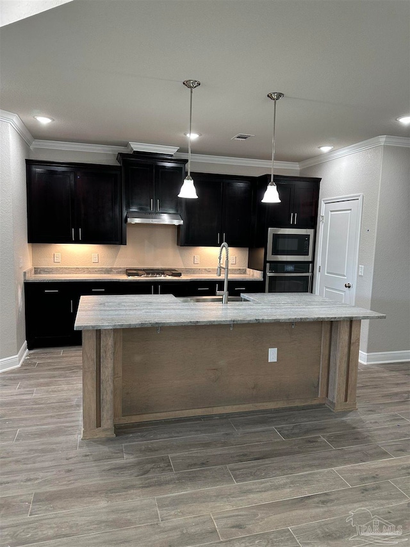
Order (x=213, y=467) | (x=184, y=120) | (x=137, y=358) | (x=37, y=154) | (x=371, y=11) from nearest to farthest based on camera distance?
(x=371, y=11) < (x=213, y=467) < (x=137, y=358) < (x=184, y=120) < (x=37, y=154)

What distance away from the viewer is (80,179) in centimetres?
505

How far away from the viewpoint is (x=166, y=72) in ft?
9.09

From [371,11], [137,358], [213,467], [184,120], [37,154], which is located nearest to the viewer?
[371,11]

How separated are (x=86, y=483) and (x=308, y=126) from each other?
12.2 ft

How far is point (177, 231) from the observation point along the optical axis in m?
5.72

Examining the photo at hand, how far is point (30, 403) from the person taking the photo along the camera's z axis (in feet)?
10.9

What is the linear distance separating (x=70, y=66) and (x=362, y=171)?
3495 millimetres

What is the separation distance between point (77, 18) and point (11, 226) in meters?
2.53

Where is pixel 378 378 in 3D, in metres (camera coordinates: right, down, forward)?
(1.88, 1.14, 4.16)

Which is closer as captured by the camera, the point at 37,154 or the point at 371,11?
the point at 371,11

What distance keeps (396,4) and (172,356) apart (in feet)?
8.49

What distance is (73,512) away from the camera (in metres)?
2.04

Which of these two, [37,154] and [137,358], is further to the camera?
[37,154]

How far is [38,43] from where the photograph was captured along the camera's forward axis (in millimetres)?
2438

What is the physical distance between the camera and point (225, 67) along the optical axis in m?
2.66

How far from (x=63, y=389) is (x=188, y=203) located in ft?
9.81

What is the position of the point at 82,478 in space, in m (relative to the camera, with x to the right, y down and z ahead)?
(-0.74, 1.24, 2.33)

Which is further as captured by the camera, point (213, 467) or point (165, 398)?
point (165, 398)

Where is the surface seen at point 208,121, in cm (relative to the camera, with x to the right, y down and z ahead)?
(4, -155, 393)

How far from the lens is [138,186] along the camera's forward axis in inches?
203

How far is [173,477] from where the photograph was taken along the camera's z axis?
2355 mm

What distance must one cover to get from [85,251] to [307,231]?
3.23 metres
